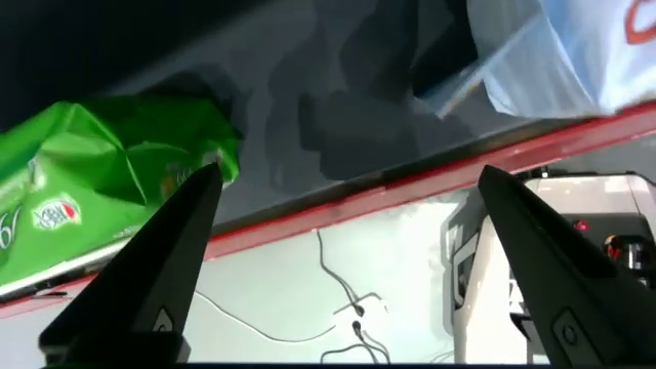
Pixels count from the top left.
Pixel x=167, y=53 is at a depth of 247 mm.
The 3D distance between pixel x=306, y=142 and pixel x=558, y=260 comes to 167 mm.
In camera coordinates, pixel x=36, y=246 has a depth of 166 mm.
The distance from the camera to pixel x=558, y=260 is 84 mm.
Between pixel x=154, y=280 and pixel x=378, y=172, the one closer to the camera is pixel x=154, y=280.
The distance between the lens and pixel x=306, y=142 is 226 mm.
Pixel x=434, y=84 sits 204 mm from the camera.
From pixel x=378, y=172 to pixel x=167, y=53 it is 178 mm.
